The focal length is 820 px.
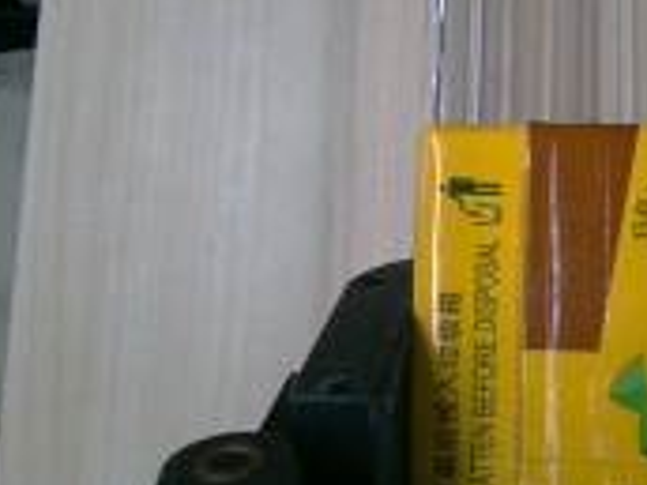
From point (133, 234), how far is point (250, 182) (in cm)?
3.1

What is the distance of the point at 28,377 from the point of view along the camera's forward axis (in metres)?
0.216

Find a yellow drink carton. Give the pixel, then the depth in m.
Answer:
[599,415], 0.065 m

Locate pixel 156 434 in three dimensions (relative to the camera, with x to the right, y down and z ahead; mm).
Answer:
(-38, 46, 207)

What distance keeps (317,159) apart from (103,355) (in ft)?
0.230

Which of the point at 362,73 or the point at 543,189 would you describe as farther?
the point at 362,73

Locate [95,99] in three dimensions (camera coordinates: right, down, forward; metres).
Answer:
(-0.056, -0.036, 0.226)

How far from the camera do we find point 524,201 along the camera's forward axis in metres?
0.071

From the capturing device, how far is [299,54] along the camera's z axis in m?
0.217

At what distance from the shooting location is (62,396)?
0.214 meters

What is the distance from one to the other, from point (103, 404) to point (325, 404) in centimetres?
15.6

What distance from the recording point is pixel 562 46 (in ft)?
0.666

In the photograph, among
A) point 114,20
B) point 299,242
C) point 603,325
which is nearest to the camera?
point 603,325

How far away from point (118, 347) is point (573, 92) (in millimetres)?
129

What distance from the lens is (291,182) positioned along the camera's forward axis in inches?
8.30

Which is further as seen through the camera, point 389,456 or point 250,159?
point 250,159

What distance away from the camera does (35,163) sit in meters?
0.226

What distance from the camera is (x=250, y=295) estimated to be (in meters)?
0.208
